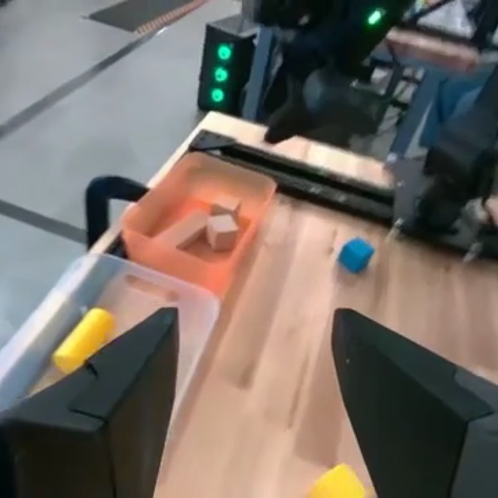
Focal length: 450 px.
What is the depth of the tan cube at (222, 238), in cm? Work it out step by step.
Actual span ≈ 4.4 cm
Edge pixels: (222, 215), (222, 251)
Apparent span = 251 − 215 = 36 px
Distance from the camera = focal length × actual span / apparent span = 450 × 4.4 / 36 = 55.0 cm
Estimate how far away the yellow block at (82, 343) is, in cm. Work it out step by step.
Actual span ≈ 6.7 cm
Edge pixels: (60, 370), (108, 312)
Apparent span = √((108 − 60)² + (370 − 312)²) = 75 px
Distance from the camera = focal length × actual span / apparent span = 450 × 6.7 / 75 = 40.2 cm
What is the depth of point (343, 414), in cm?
42.9
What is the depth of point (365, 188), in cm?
69.5
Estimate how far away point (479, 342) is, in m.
0.522
